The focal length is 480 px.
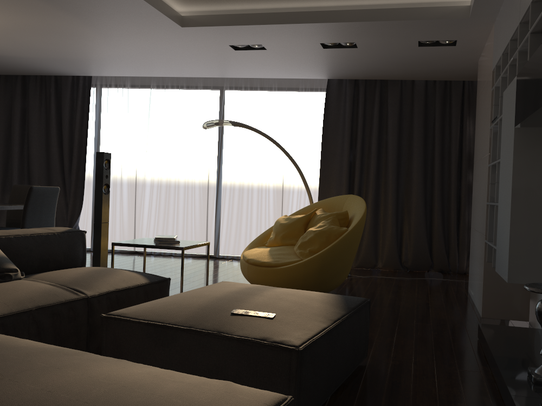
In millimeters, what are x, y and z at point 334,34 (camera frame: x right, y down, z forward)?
(592, -1583, 4422)

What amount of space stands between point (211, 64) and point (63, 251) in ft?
10.3

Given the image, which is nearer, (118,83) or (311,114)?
(311,114)

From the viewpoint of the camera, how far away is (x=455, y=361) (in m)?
2.83

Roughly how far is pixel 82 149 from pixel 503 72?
5.99m

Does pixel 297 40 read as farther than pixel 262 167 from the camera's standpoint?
No

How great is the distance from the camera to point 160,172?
7.22m

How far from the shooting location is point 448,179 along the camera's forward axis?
6031mm

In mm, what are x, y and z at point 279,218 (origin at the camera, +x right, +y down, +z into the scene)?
(99, 172, 5168)

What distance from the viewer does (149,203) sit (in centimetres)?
727

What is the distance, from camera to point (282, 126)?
6.79 m

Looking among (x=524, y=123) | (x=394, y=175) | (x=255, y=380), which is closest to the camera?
(x=255, y=380)

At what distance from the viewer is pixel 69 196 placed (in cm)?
736

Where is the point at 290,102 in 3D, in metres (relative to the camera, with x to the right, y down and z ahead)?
(0.28, -1.43, 6.77)

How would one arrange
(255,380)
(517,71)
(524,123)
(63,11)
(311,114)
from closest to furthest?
1. (255,380)
2. (524,123)
3. (517,71)
4. (63,11)
5. (311,114)

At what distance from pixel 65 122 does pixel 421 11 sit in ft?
17.8

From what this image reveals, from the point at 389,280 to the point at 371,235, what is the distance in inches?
32.5

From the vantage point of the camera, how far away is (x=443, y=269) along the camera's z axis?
6183mm

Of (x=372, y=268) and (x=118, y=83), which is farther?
(x=118, y=83)

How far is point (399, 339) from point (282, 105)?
428 centimetres

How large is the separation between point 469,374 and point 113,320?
1.93m

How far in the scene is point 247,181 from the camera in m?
6.96

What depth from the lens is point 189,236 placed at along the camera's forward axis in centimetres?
713
